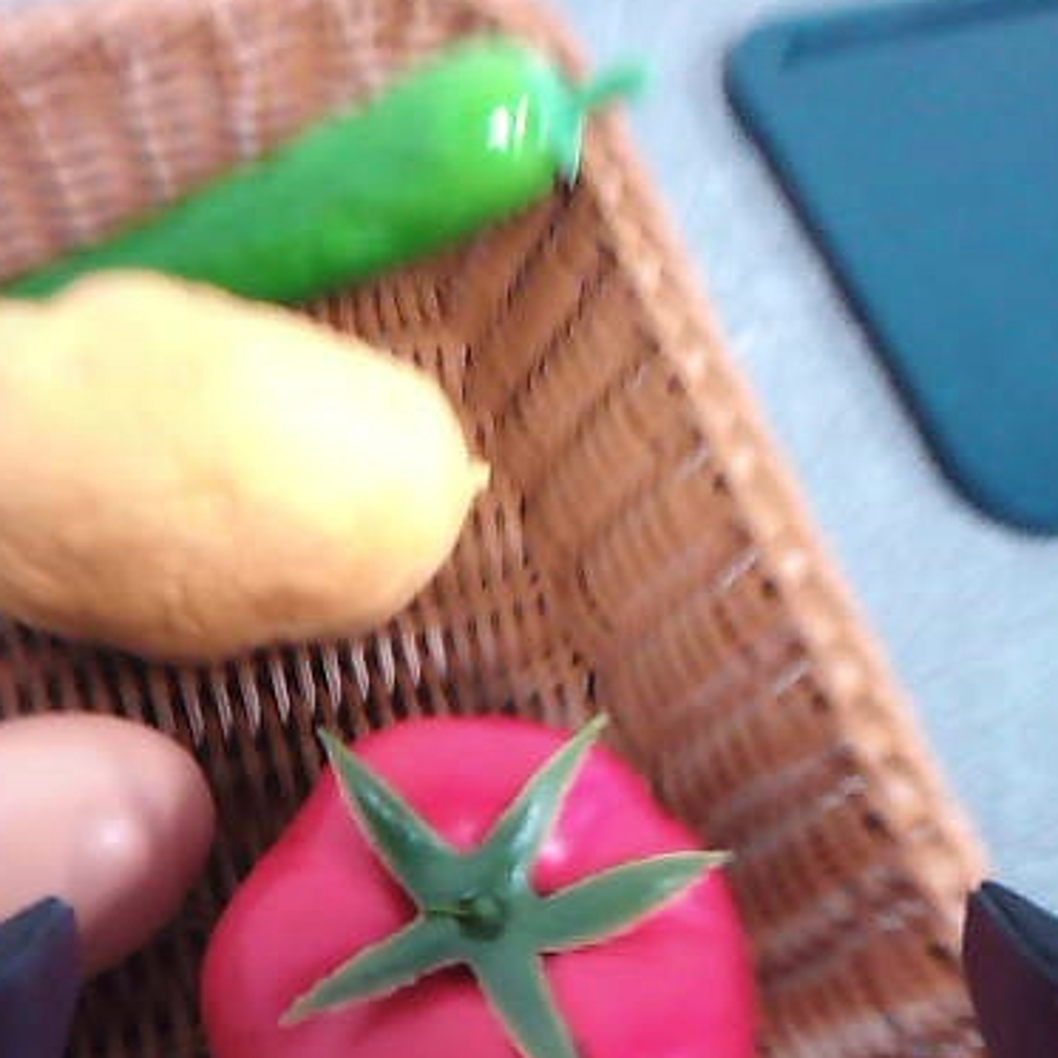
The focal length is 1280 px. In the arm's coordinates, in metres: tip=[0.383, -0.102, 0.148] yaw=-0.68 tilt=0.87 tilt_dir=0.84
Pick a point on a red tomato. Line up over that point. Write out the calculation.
Red tomato: pixel (480, 1045)
Where the gripper would land: (519, 1020)
Gap right in the picture ≈ -0.005 m
Gap up in the picture ≈ -0.003 m
Picture right, in the arm's axes = (cos(yaw), sin(yaw)) = (cos(-0.68), sin(-0.68)) = (0.778, -0.629)
Picture up, in the arm's axes = (-sin(yaw), cos(yaw)) = (0.629, 0.778)
Move = gap right × picture right + gap up × picture up = -0.005 × (0.778, -0.629) + (-0.003) × (0.629, 0.778) = (-0.006, 0.001) m
Target = tip + move = (0.383, -0.102) + (-0.006, 0.001) = (0.377, -0.101) m
Length of the move = √((-0.006)² + 0.001²) = 0.006 m
Lined up to begin with (within 0.02 m)? 0.006 < 0.02, so yes
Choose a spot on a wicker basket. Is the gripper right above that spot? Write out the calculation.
Wicker basket: pixel (736, 588)
Where the gripper would land: (519, 1020)
Gap right in the picture ≈ 0.039 m
Gap up in the picture ≈ 0.076 m
Picture right, in the arm's axes = (cos(yaw), sin(yaw)) = (cos(-0.68), sin(-0.68)) = (0.778, -0.629)
Picture up, in the arm's axes = (-sin(yaw), cos(yaw)) = (0.629, 0.778)
Move = gap right × picture right + gap up × picture up = 0.039 × (0.778, -0.629) + 0.076 × (0.629, 0.778) = (0.078, 0.035) m
Target = tip + move = (0.383, -0.102) + (0.078, 0.035) = (0.461, -0.067) m
Length of the move = √(0.078² + 0.035²) = 0.085 m
Lined up (within 0.02 m)? 0.085 ≥ 0.02, so no
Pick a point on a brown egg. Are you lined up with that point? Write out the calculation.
Brown egg: pixel (7, 843)
Where the gripper would land: (519, 1020)
Gap right in the picture ≈ -0.076 m
Gap up in the picture ≈ 0.031 m
Picture right, in the arm's axes = (cos(yaw), sin(yaw)) = (cos(-0.68), sin(-0.68)) = (0.778, -0.629)
Picture up, in the arm's axes = (-sin(yaw), cos(yaw)) = (0.629, 0.778)
Move = gap right × picture right + gap up × picture up = -0.076 × (0.778, -0.629) + 0.031 × (0.629, 0.778) = (-0.040, 0.072) m
Target = tip + move = (0.383, -0.102) + (-0.040, 0.072) = (0.343, -0.030) m
Length of the move = √((-0.040)² + 0.072²) = 0.082 m
Lined up (within 0.02 m)? 0.082 ≥ 0.02, so no
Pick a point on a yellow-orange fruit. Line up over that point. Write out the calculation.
Yellow-orange fruit: pixel (182, 460)
Where the gripper would land: (519, 1020)
Gap right in the picture ≈ -0.053 m
Gap up in the picture ≈ 0.087 m
Picture right, in the arm's axes = (cos(yaw), sin(yaw)) = (cos(-0.68), sin(-0.68)) = (0.778, -0.629)
Picture up, in the arm's axes = (-sin(yaw), cos(yaw)) = (0.629, 0.778)
Move = gap right × picture right + gap up × picture up = -0.053 × (0.778, -0.629) + 0.087 × (0.629, 0.778) = (0.013, 0.101) m
Target = tip + move = (0.383, -0.102) + (0.013, 0.101) = (0.396, -0.001) m
Length of the move = √(0.013² + 0.101²) = 0.102 m
Lined up to begin with (within 0.02 m)? 0.102 ≥ 0.02, so no
